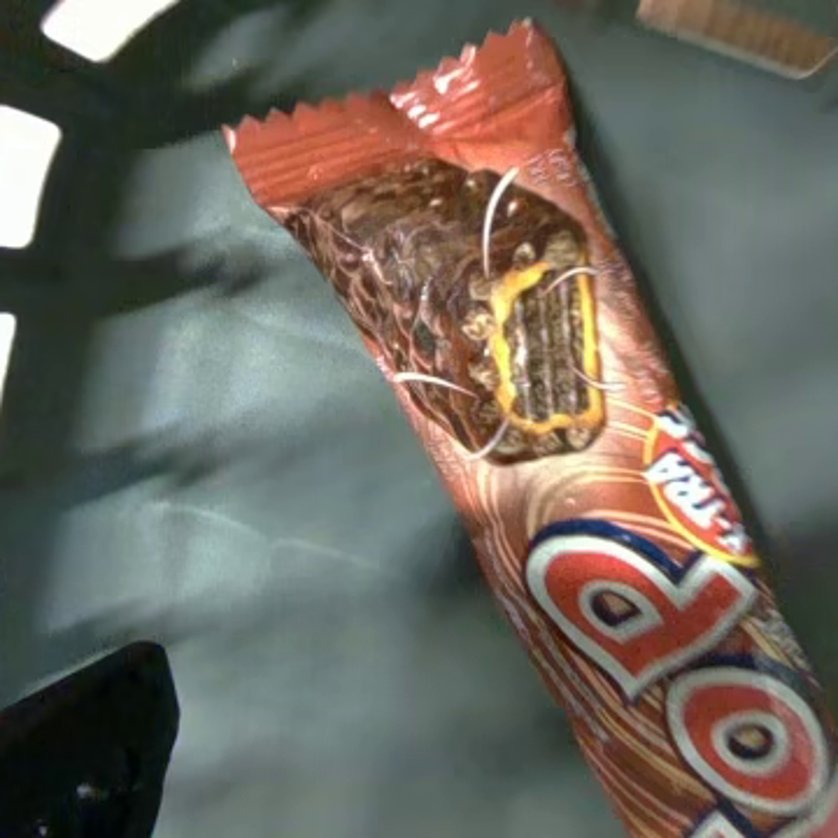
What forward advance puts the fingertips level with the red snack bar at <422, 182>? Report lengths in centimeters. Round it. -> About 5 cm.
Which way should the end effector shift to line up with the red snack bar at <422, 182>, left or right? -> Left.
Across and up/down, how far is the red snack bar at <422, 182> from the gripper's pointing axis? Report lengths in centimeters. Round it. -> Left 2 cm, then up 5 cm.
